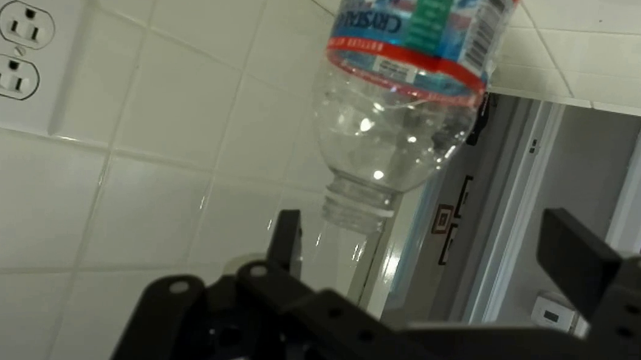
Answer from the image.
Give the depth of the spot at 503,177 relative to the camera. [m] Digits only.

1.438

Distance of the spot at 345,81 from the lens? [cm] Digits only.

15.4

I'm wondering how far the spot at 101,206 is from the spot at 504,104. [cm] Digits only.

143.6

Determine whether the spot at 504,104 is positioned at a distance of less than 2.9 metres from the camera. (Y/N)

Y

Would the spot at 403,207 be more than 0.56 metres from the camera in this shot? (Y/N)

Y

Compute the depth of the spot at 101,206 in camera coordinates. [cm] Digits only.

40.8

